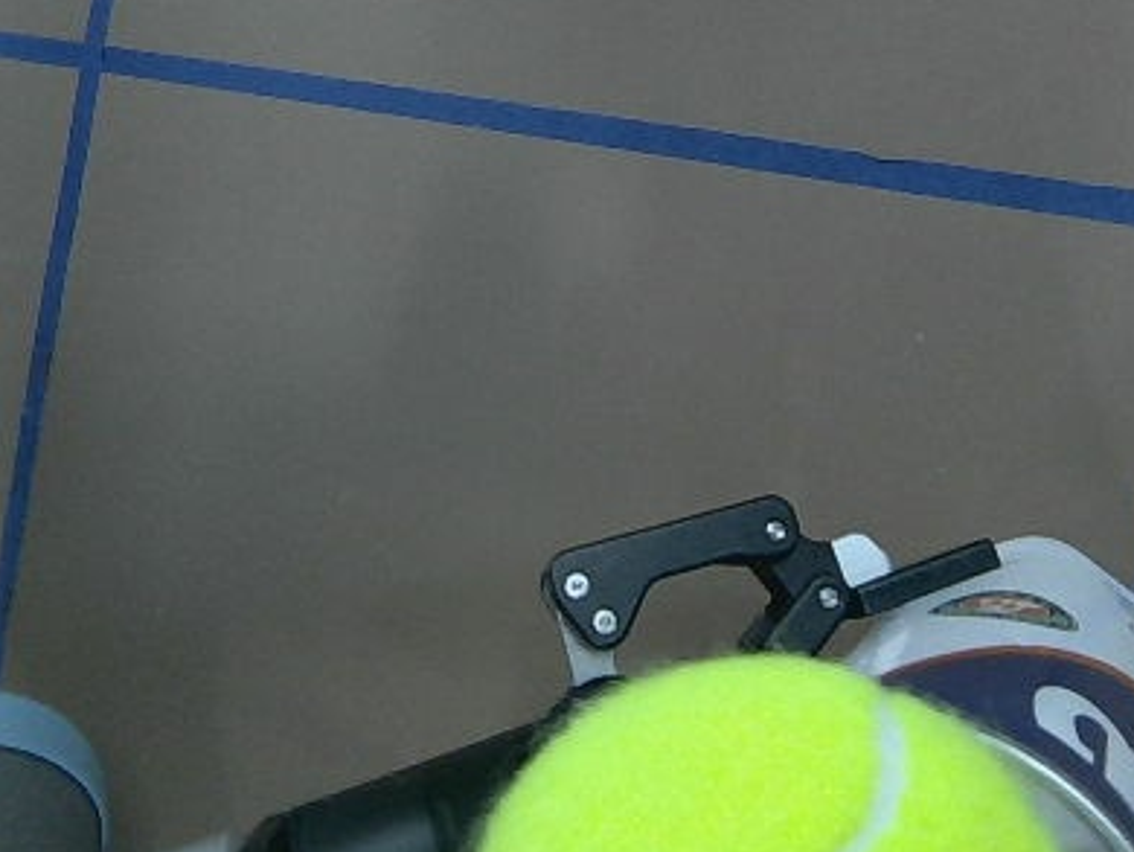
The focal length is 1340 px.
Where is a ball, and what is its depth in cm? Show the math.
Position in the image: (737, 804)
Edge pixels: (495, 805), (1027, 805)
Span in the image = 1027 - 495 = 532 px
Actual span ≈ 6.4 cm
Distance from the camera = focal length * actual span / span in the image = 1340 * 6.4 / 532 = 16.1 cm
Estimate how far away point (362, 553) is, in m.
0.460
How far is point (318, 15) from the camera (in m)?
0.475
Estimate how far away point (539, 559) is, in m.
0.436
